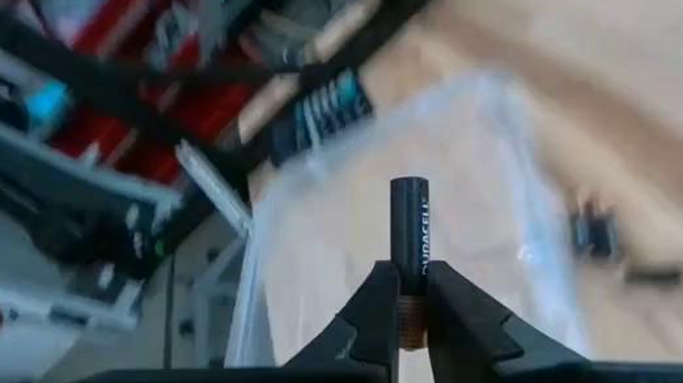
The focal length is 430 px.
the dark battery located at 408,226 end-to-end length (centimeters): 3
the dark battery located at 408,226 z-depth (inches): 4
